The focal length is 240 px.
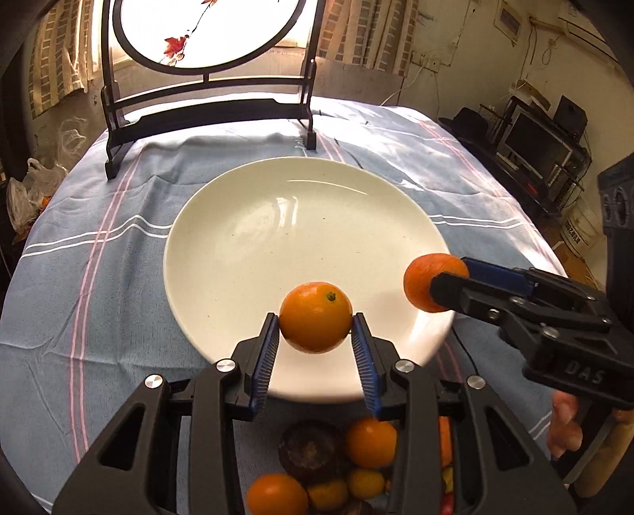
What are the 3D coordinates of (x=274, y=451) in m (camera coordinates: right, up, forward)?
(-0.027, -0.127, 0.124)

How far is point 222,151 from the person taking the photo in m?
0.333

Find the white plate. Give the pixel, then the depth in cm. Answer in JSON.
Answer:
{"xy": [254, 238], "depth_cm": 22.4}

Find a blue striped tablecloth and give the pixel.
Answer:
(99, 258)

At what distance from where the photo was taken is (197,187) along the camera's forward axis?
27.3cm

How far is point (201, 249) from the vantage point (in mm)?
198

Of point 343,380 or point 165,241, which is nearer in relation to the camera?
point 343,380

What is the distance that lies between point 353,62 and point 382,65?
153 millimetres

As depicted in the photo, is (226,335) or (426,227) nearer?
(226,335)

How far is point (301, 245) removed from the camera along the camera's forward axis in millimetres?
228

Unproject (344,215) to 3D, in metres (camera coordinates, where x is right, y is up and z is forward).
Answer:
(0.033, 0.048, 0.261)

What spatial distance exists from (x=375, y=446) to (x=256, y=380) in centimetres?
9.6

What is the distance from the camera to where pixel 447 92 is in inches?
38.38

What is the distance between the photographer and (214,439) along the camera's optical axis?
46 millimetres

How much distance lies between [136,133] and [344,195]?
1.197 ft

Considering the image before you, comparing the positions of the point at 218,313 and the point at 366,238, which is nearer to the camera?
the point at 218,313

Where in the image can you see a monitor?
[531,135]

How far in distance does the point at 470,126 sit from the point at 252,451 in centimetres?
143.7

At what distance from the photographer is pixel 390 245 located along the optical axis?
244mm

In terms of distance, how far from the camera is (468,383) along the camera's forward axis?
2.43 inches

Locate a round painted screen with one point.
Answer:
(207, 33)
